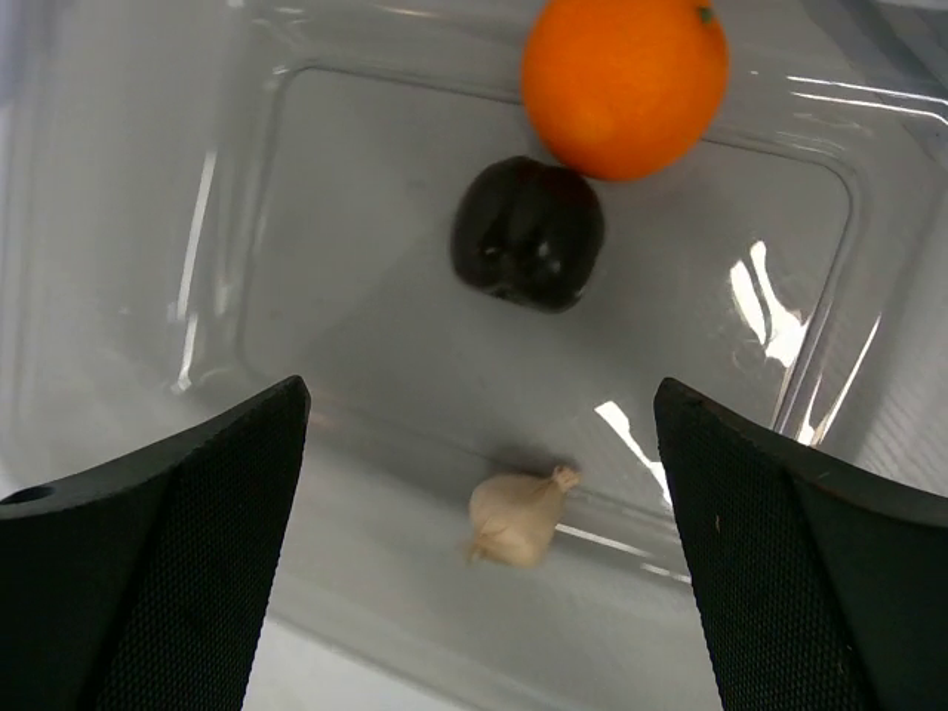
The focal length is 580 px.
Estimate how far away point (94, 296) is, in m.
0.37
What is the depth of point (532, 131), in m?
0.28
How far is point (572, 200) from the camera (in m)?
0.23
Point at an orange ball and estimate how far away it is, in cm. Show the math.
Location: (624, 82)
Endpoints: (522, 90), (725, 90)
Apparent size = 725 − 522 = 203 px
True size ≈ 7.3 cm
Distance = focal length × true size ÷ apparent size = 580 × 7.3 ÷ 203 = 20.9 cm
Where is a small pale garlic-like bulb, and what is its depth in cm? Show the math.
Location: (517, 517)
Endpoints: (511, 566), (527, 474)
Apparent size = √((527 − 511)² + (566 − 474)²) = 93 px
True size ≈ 4.4 cm
Distance = focal length × true size ÷ apparent size = 580 × 4.4 ÷ 93 = 27.4 cm
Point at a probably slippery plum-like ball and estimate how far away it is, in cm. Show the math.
Location: (529, 233)
Endpoints: (457, 208), (598, 255)
Apparent size = √((598 − 457)² + (255 − 208)²) = 149 px
True size ≈ 6.1 cm
Distance = focal length × true size ÷ apparent size = 580 × 6.1 ÷ 149 = 23.7 cm
